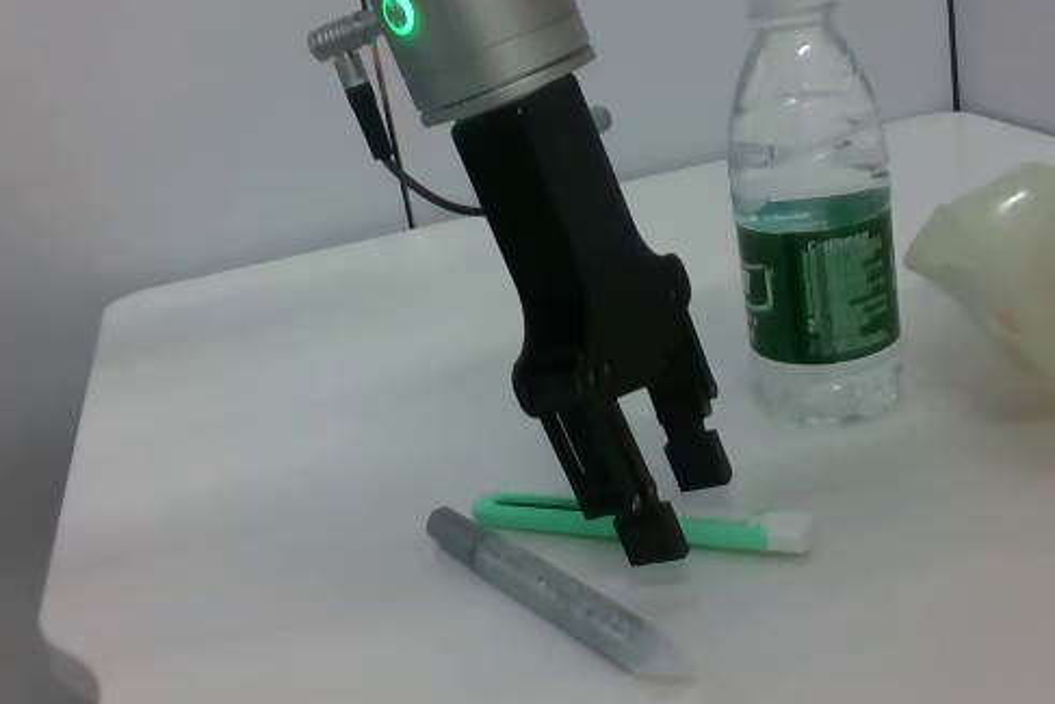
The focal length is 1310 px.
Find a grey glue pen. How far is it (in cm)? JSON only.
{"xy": [553, 592], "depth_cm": 41.3}
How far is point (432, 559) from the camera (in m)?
0.462
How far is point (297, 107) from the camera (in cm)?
83.5
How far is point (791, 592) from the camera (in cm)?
41.1
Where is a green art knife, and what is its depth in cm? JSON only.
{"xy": [726, 533], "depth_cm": 43.4}
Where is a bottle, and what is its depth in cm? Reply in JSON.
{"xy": [815, 198], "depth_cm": 47.8}
